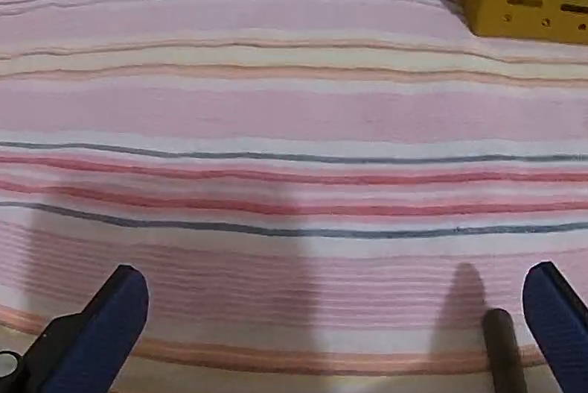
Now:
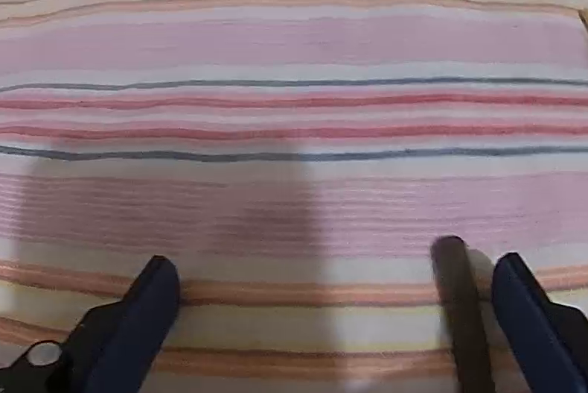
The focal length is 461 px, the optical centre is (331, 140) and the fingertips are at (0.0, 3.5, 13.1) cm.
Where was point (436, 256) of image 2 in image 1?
[485, 328]
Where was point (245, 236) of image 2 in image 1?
[290, 308]
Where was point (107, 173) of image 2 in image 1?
[156, 240]
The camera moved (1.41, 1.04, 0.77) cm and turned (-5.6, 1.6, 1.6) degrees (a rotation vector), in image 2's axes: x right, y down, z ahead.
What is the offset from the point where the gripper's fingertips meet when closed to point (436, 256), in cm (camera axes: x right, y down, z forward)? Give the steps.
Match in image 1: (485, 328)
Lens distortion: too large to triangulate
Depth by eye ≈ 12.4 cm
Right of the camera ≈ 2.9 cm
Down from the camera ≈ 3.3 cm
Offset = (right, down, depth) - fingertips = (2.9, 3.3, 12.4) - (0.0, 3.5, 13.1) = (2.9, -0.2, -0.7) cm
Between the fingers? maybe
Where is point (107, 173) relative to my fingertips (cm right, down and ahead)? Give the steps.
Match in image 1: (156, 240)
Lens distortion: too large to triangulate
Depth by eye ≈ 13.6 cm
Right of the camera ≈ -7.3 cm
Down from the camera ≈ 1.1 cm
Offset = (right, down, depth) - fingertips = (-7.3, 1.1, 13.6) - (0.0, 3.5, 13.1) = (-7.3, -2.4, 0.5) cm
Between the fingers? no
